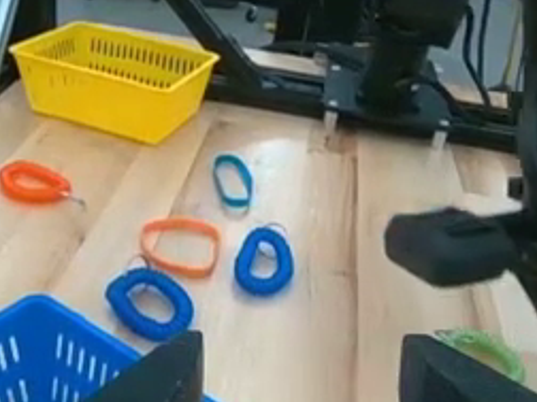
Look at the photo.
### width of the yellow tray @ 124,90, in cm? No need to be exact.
16cm

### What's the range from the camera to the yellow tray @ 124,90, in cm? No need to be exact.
57cm

